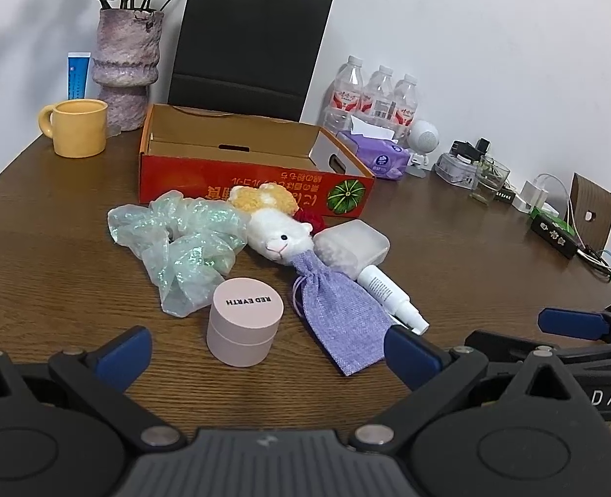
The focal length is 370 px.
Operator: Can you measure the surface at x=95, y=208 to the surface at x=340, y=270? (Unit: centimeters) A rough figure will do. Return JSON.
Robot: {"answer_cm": 31}
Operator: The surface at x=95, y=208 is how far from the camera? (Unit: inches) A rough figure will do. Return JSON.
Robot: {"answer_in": 16}
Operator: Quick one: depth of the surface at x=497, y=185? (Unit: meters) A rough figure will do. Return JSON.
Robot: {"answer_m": 0.85}
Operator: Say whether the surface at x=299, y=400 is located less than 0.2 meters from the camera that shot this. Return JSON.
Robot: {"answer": false}
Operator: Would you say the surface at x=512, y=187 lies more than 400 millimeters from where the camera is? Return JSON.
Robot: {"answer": true}
